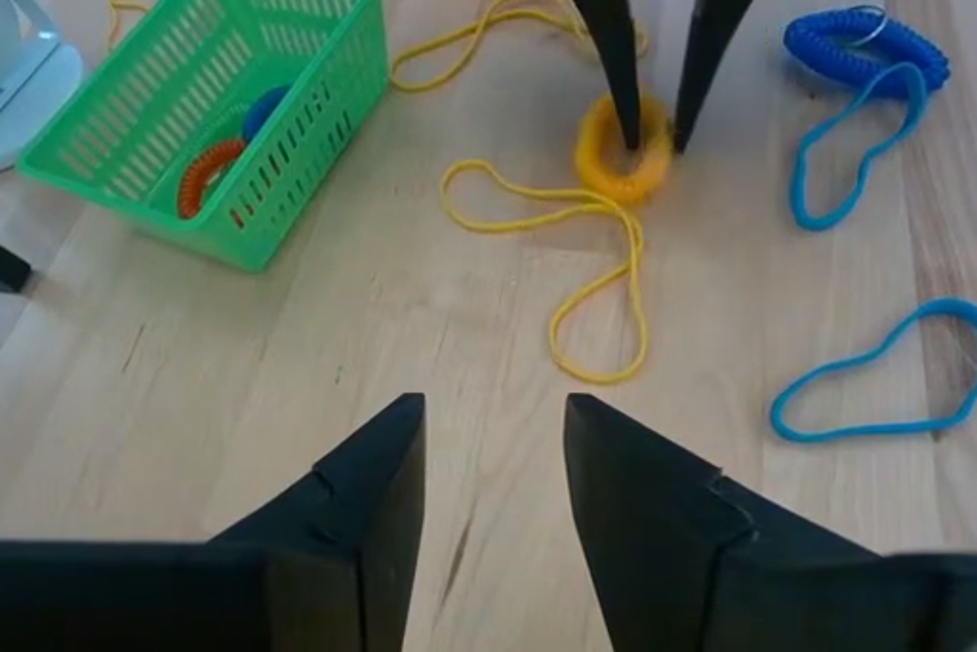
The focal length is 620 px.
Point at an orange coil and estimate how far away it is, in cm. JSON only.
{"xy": [199, 174], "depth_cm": 28.8}
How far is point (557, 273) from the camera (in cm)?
24.4
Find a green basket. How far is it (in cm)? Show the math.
Location: (254, 29)
Opposite edges: (138, 26), (335, 160)
Size in pixels = sqrt((335 - 138)^2 + (160 - 26)^2) = 238 px
Physical size ≈ 11.6 cm
Distance = focal length * physical size / size in pixels = 620 * 11.6 / 238 = 30.2 cm
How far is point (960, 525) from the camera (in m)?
0.175
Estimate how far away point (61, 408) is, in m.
0.268
